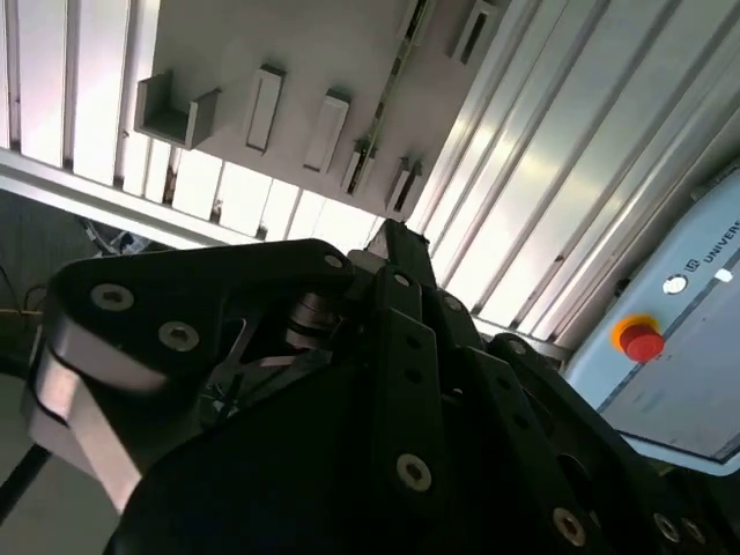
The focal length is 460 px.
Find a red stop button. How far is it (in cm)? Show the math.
Pixel: (641, 341)
Edge pixels: (626, 328), (655, 357)
Size in pixels = sqrt((655 - 626)**2 + (357 - 328)**2) = 41 px
Real size ~ 3.1 cm
Depth = focal length * real size / size in pixels = 460 * 3.1 / 41 = 34.8 cm
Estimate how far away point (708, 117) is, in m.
0.317
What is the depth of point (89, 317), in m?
0.068
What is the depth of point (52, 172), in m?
0.360
